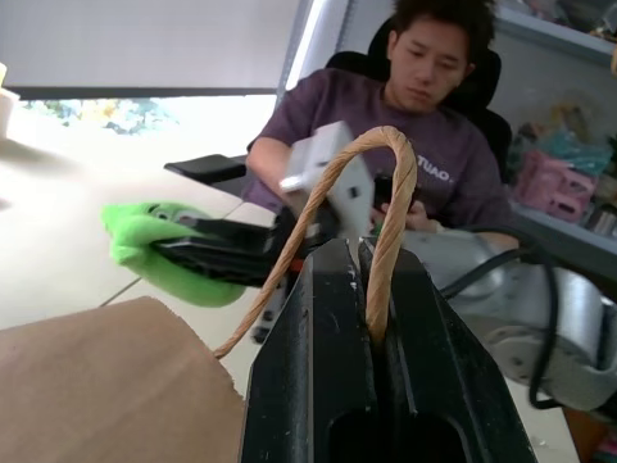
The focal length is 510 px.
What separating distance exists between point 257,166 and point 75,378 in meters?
0.78

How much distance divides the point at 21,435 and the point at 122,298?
0.21 m

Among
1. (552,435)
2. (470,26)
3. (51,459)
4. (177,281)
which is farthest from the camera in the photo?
(470,26)

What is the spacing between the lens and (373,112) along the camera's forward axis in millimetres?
1024

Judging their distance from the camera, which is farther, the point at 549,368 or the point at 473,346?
the point at 549,368

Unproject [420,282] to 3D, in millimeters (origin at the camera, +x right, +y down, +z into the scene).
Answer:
(16, 8, 76)

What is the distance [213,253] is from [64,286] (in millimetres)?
206

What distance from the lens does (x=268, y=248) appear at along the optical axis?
0.26 metres

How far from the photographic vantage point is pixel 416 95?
96.4cm

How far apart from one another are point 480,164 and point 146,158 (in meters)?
0.65

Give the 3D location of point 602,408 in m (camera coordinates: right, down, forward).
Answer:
(0.159, 0.096, 0.276)

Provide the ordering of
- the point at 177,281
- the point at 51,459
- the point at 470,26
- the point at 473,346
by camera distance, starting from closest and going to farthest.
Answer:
the point at 473,346 → the point at 51,459 → the point at 177,281 → the point at 470,26

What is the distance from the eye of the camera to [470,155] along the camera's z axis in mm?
1016

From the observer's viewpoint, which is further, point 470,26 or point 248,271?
point 470,26

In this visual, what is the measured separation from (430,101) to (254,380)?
0.98 metres

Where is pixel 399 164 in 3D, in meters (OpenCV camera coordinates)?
(0.015, -0.011, 0.084)

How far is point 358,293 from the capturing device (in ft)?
0.24

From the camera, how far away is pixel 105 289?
0.41m

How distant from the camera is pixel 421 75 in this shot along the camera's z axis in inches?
36.95

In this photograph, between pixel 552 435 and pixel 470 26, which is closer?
pixel 552 435

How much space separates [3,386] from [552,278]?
267 millimetres

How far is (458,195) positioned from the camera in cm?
102.2

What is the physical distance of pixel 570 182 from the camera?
1458 millimetres
